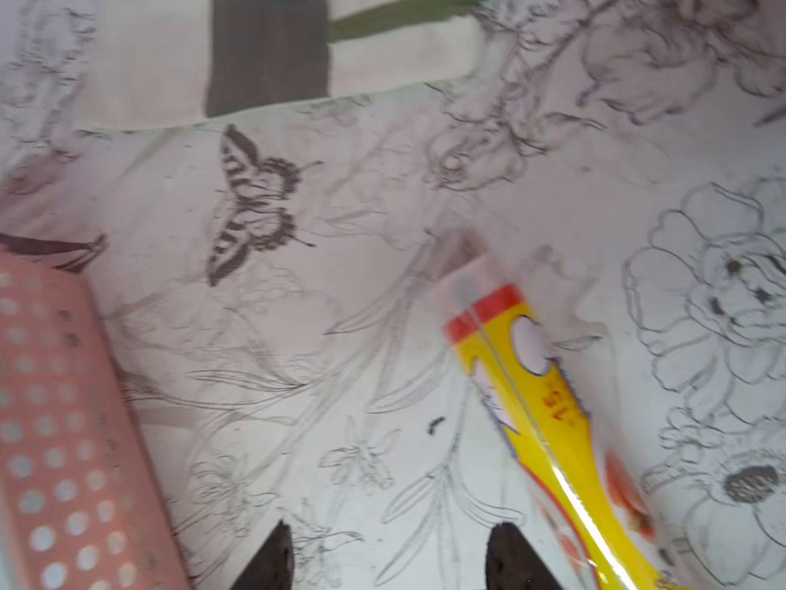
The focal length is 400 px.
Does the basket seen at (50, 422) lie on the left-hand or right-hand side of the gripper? left
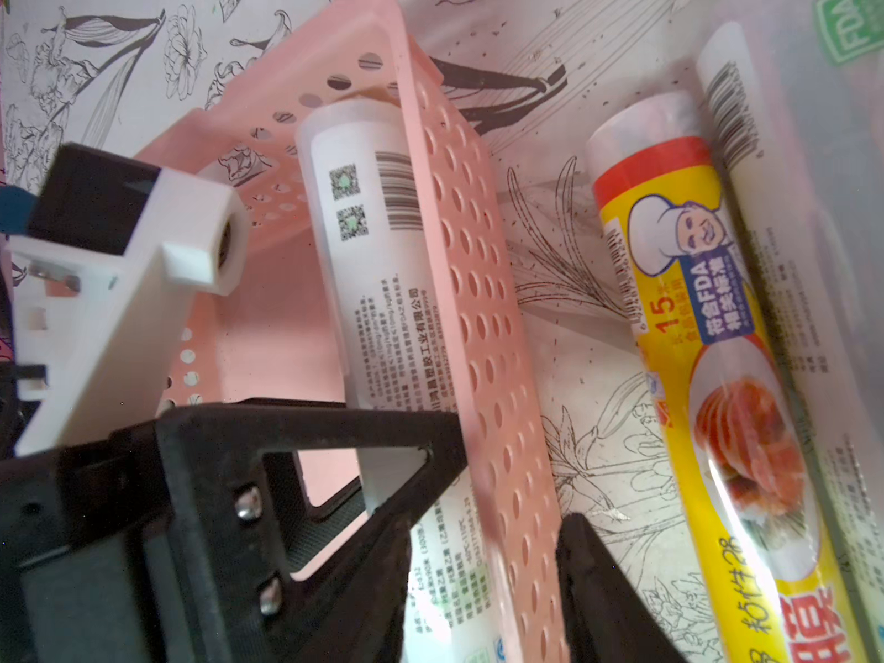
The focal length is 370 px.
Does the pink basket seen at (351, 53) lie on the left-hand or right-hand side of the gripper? left
